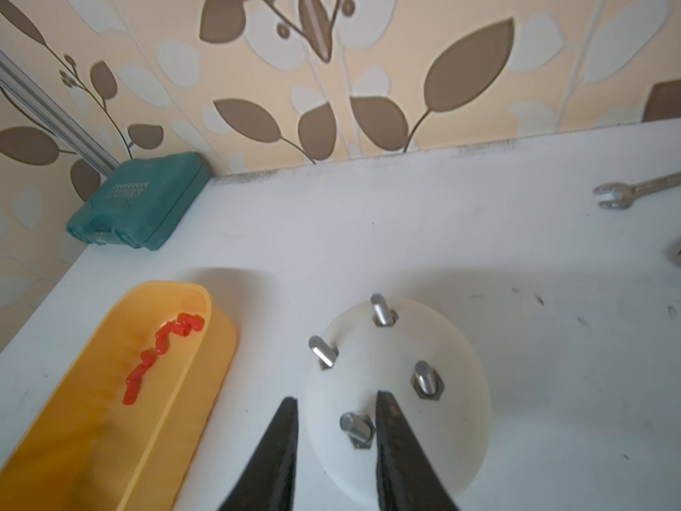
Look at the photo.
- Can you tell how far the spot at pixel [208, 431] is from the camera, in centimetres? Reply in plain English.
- Estimated at 29.0 cm.
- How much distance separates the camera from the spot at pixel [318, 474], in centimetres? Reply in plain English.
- It's 24.1 cm away.
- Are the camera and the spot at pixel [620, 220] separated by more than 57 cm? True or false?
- False.
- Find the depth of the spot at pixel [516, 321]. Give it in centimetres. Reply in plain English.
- It's roughly 25.6 cm from the lens.
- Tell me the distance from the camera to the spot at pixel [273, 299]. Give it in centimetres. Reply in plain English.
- Around 35.6 cm.
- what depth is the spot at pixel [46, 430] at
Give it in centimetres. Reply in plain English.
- Somewhere near 28.8 cm.
